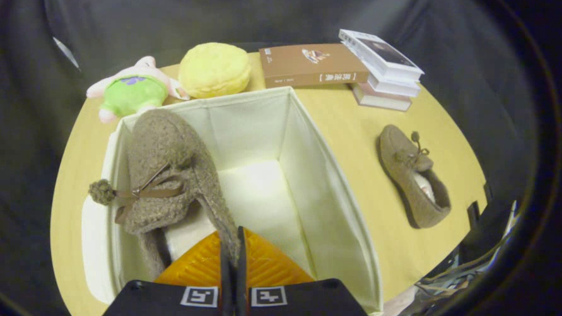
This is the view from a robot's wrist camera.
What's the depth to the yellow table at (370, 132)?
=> roughly 448 mm
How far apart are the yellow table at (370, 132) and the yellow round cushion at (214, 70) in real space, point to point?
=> roughly 372 mm
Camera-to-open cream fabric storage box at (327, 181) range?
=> roughly 192 mm
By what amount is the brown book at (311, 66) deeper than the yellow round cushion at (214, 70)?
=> roughly 112 mm
